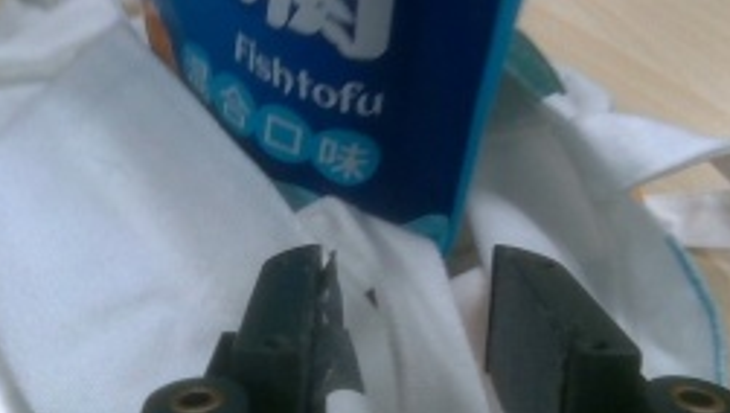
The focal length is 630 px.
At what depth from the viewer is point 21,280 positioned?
16.8 cm

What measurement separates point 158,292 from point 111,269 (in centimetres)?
1.6

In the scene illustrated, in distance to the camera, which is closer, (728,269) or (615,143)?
(615,143)

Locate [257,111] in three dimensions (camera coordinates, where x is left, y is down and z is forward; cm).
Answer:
(2.5, -2.2, 14.7)

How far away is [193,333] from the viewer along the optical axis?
0.152 m

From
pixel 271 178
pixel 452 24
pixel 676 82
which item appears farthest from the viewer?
pixel 676 82

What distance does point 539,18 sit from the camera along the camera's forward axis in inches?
13.33

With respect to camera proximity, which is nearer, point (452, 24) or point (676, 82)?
point (452, 24)

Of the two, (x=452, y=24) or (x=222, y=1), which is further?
(x=222, y=1)

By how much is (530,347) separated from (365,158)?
66mm

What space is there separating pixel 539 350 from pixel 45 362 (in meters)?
0.131

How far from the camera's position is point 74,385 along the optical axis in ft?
0.505

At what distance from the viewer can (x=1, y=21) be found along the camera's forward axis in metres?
0.285

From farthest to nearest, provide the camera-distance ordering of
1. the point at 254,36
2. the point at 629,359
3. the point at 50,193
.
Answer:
the point at 50,193 > the point at 254,36 > the point at 629,359

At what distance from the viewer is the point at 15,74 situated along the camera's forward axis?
22.9 cm

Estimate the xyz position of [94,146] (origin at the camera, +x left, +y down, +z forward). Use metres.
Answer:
(0.078, -0.017, 0.182)

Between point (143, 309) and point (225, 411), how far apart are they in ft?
0.343

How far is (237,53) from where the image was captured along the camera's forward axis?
0.461ft

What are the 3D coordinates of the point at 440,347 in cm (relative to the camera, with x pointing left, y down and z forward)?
(-1.5, 2.8, 12.5)

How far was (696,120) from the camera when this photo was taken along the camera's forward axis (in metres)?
0.288

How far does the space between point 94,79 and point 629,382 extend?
17.4cm

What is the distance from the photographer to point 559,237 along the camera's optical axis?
0.181 meters
